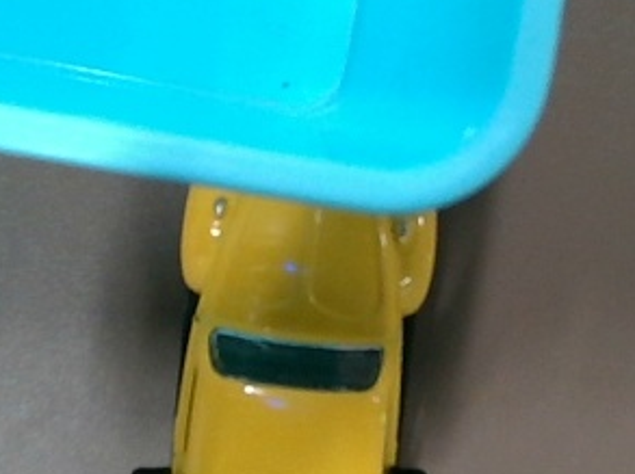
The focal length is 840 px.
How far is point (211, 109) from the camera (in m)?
0.16
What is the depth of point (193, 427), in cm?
14.4
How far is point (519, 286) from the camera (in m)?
0.17
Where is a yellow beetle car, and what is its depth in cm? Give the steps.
Position in the image: (284, 431)
Endpoints: (177, 427), (394, 452)
Span in pixels = √((394 - 177)² + (452 - 427)²) = 218 px
True span ≈ 3.8 cm
Depth = focal length × true span / span in pixels = 840 × 3.8 / 218 = 14.6 cm
